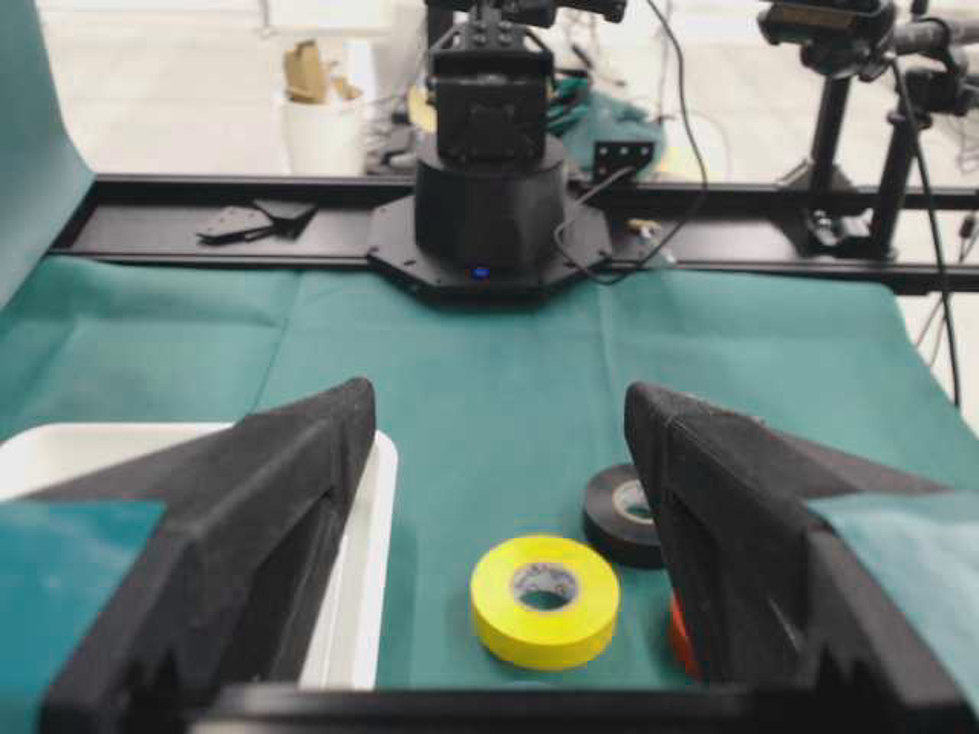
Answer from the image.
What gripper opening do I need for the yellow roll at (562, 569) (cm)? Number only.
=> 7.2
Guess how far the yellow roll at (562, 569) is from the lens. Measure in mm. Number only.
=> 499
